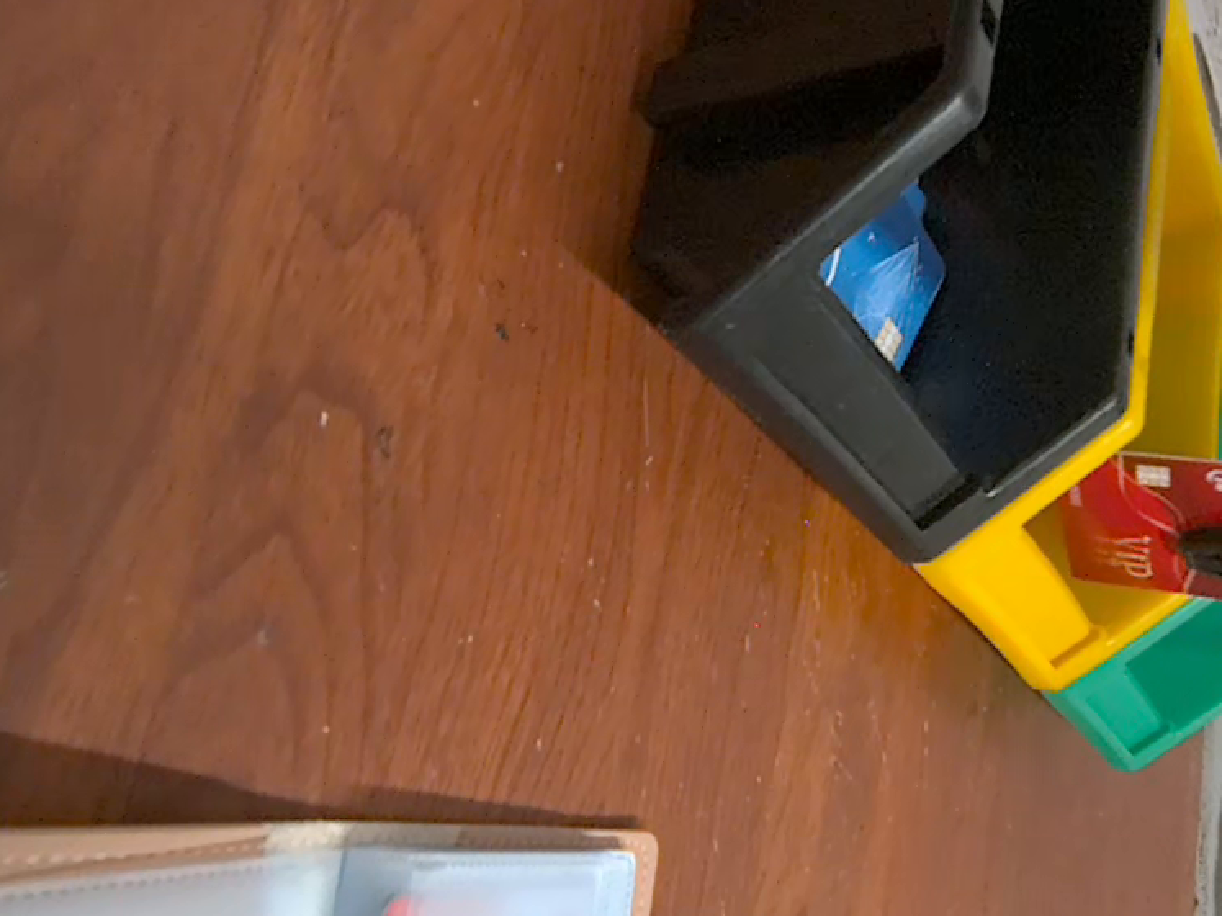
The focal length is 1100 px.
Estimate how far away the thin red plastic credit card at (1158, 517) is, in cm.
34.2
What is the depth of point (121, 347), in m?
0.153
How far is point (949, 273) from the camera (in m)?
0.328
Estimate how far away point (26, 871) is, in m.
0.138
